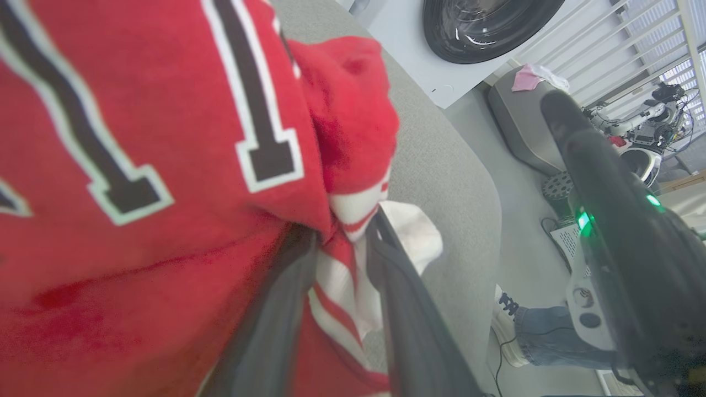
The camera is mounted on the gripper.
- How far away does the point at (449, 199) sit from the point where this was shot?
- Close to 316mm.
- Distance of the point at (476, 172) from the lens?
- I'd say 398mm.
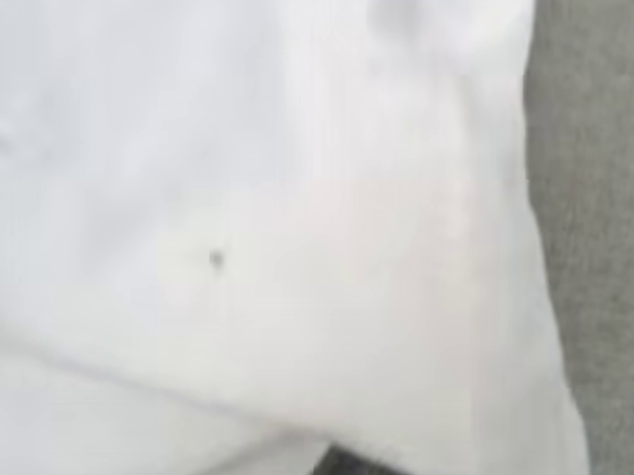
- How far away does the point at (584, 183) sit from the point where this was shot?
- Close to 135mm.
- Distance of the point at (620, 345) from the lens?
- I'd say 132mm.
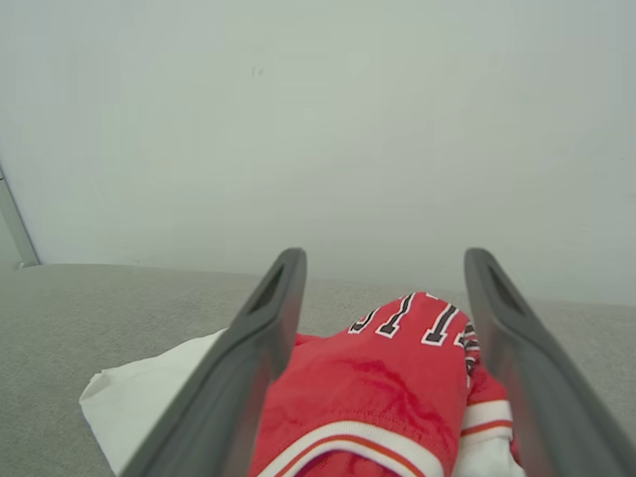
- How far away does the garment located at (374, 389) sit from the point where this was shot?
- Close to 215mm.
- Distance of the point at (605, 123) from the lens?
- I'd say 463mm.
